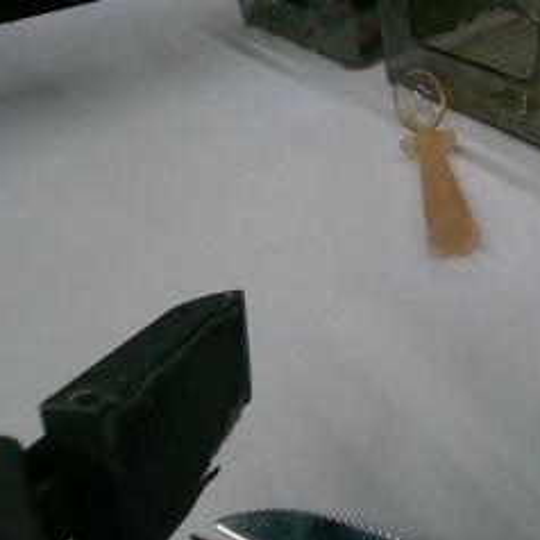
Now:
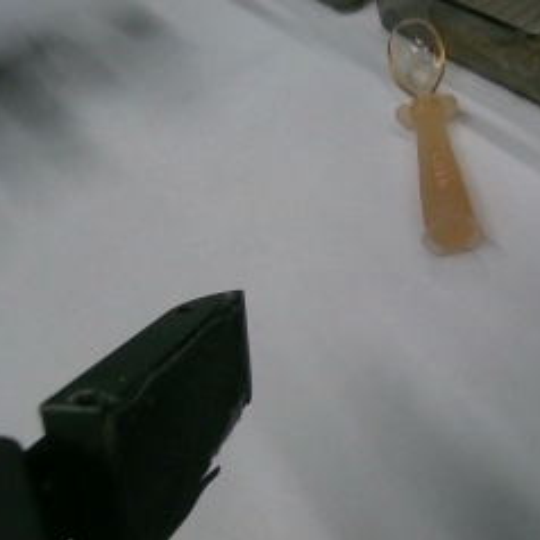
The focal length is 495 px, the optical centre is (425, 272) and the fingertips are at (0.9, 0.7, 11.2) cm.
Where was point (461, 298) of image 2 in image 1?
[460, 292]
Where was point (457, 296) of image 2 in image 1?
[456, 290]
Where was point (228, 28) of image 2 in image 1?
[245, 77]
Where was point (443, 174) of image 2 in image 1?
[445, 186]
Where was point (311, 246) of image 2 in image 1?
[320, 249]
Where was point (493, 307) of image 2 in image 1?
[490, 300]
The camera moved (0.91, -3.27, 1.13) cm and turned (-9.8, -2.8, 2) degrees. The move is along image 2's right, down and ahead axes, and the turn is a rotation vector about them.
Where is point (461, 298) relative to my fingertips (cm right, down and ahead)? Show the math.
In image 1: (460, 292)
Lens distortion: small
Corrected for the turn = (460, 292) rotated by (9.8, 2.8, -2) degrees = (484, 205)
Disparity in y = 205 - 298 = -93 px
Pixels from centre = 205 - 272 = -67 px
Depth = (focal length × move down - pixels from centre × move ahead) / disparity = (495 × (-3.27) - (-67) × 1.13) / (-93) = (-1618.65 - (-75.71)) / (-93) = -1542.94 / (-93) = 16.6 cm
Right of the camera = (x - centre x) × depth / focal length = (461 - 425) × 16.6 / 495 = 1.2 cm
Down from the camera = (y - centre y) × depth / focal length = (298 - 272) × 16.6 / 495 = 0.9 cm
From the fingertips = (right, down, depth) - fingertips = (1.2, 0.9, 16.6) - (0.9, 0.7, 11.2) = (0.3, 0.2, 5.4) cm
Between the fingers? no
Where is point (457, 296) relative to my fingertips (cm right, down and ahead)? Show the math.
In image 1: (456, 290)
Lens distortion: small
Corrected for the turn = (456, 290) rotated by (9.8, 2.8, -2) degrees = (480, 203)
Disparity in y = 203 - 296 = -93 px
Pixels from centre = 203 - 272 = -69 px
Depth = (focal length × move down - pixels from centre × move ahead) / disparity = (495 × (-3.27) - (-69) × 1.13) / (-93) = (-1618.65 - (-77.97)) / (-93) = -1540.68 / (-93) = 16.6 cm
Right of the camera = (x - centre x) × depth / focal length = (457 - 425) × 16.6 / 495 = 1.1 cm
Down from the camera = (y - centre y) × depth / focal length = (296 - 272) × 16.6 / 495 = 0.8 cm
From the fingertips = (right, down, depth) - fingertips = (1.1, 0.8, 16.6) - (0.9, 0.7, 11.2) = (0.2, 0.1, 5.4) cm
Between the fingers? no
